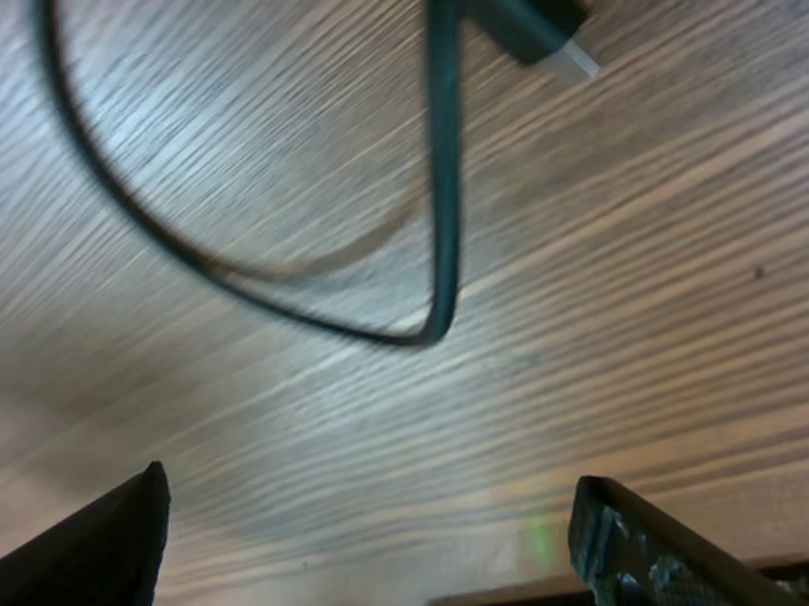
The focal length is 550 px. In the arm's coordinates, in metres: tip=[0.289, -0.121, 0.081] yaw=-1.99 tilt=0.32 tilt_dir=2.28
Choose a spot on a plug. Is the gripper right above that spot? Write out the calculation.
Plug: pixel (530, 26)
Going straight down, the gripper lands at: (422, 218)
Offset right in the picture: about 0.021 m
Offset up in the picture: about 0.055 m
Picture right, in the arm's axes = (cos(yaw), sin(yaw)) = (cos(-1.99), sin(-1.99)) = (-0.407, -0.913)
Picture up, in the arm's axes = (-sin(yaw), cos(yaw)) = (0.913, -0.407)
Move = offset right * picture right + offset up * picture up = 0.021 * (-0.407, -0.913) + 0.055 * (0.913, -0.407) = (0.042, -0.042) m
Goal = tip + move = (0.289, -0.121) + (0.042, -0.042) = (0.331, -0.163) m
Distance to move = sqrt(0.042^2 + (-0.042)^2) = 0.059 m
Lined up (within 0.02 m)? 0.059 >= 0.02, so no
